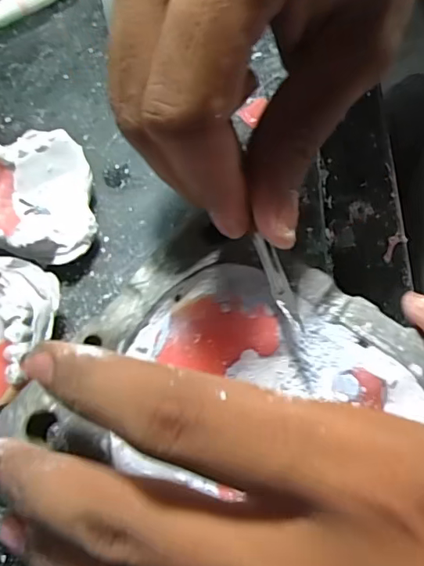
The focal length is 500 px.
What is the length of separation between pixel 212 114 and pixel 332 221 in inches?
4.88

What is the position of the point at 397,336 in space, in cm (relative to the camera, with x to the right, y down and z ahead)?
(6.1, 1.8, 16.3)

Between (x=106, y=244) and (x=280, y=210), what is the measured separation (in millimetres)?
107

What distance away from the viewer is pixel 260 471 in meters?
0.098

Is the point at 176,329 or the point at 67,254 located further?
the point at 67,254

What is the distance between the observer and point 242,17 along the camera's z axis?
0.116 meters

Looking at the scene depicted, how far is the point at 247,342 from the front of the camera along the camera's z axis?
0.168 m

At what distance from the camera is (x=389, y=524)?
0.090 m

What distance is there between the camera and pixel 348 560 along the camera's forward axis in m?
0.092

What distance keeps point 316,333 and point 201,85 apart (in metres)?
0.091

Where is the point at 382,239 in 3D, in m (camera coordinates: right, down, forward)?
(0.078, -0.020, 0.226)

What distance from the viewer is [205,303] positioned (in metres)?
0.170

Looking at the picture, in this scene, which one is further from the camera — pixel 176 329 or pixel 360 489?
pixel 176 329

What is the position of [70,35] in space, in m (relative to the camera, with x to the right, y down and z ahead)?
(-0.082, -0.143, 0.294)

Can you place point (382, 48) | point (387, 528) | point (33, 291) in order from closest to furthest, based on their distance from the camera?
point (387, 528), point (382, 48), point (33, 291)

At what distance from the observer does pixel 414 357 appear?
159 mm

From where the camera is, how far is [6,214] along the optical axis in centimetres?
22.9

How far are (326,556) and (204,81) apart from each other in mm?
105

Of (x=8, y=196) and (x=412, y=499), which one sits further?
(x=8, y=196)

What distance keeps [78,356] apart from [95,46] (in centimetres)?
22.7

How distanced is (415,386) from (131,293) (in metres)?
0.100

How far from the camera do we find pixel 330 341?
169 millimetres

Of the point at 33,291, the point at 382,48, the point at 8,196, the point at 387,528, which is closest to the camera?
the point at 387,528
